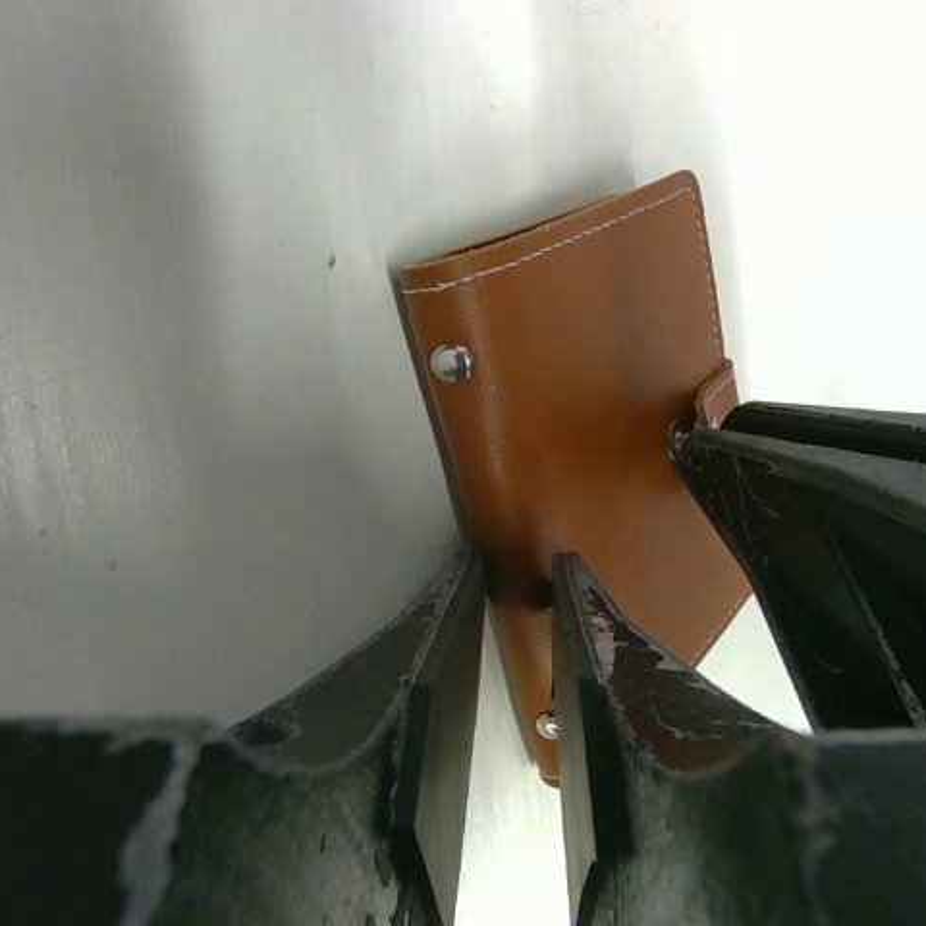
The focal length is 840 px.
- Relative to the gripper, how far over to the left or right is the wallet located at (x=573, y=446)? Roughly is fine.
- 12 mm right
- How far in front of the tool tip does the wallet located at (x=573, y=446) sit along the tool axis, ignoring sideways offset? Roughly is fine.
- ~19 mm
